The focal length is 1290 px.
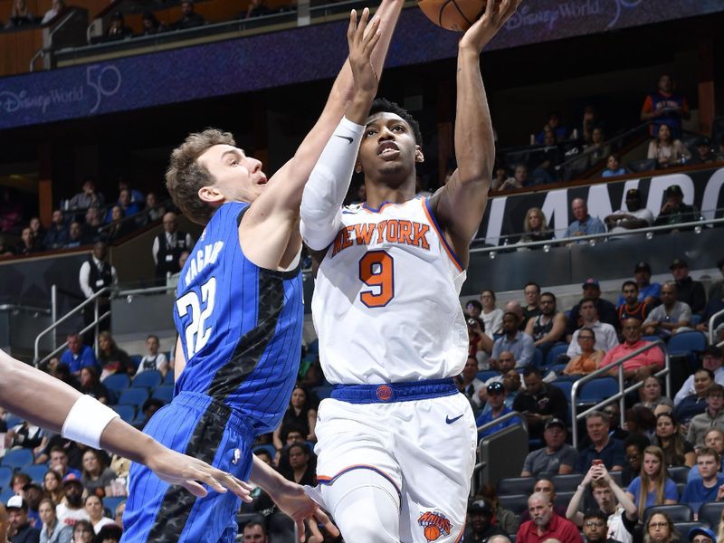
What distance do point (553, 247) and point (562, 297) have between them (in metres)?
0.63

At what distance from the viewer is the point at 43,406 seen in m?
3.29

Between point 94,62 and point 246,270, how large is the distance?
1898 cm

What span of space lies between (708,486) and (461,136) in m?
5.60

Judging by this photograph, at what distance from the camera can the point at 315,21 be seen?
21297 mm

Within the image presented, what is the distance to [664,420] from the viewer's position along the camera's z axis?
1070 cm

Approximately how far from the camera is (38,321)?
63.1 feet

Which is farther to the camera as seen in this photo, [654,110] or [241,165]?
[654,110]

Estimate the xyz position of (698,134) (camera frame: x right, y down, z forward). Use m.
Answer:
(4.61, -1.88, 17.73)

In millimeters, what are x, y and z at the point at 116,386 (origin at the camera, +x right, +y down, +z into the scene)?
(-3190, 1498, 16797)

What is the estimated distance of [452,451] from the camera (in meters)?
5.17

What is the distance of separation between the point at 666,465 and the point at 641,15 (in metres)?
10.5

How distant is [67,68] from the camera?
23156 mm

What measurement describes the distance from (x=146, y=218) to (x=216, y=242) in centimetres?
1697

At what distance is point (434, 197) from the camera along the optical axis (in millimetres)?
5461

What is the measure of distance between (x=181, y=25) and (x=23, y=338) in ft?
22.5

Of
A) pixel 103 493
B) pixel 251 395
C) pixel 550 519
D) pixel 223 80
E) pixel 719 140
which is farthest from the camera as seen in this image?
pixel 223 80

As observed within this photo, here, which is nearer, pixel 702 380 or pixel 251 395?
pixel 251 395

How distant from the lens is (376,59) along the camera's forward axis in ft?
17.1

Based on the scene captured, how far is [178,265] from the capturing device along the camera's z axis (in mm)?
18719

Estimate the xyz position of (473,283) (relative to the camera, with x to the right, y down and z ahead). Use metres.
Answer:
(1.39, 0.15, 16.08)

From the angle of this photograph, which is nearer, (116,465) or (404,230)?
(404,230)

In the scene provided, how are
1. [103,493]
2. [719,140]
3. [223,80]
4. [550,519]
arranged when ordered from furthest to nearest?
[223,80] → [719,140] → [103,493] → [550,519]
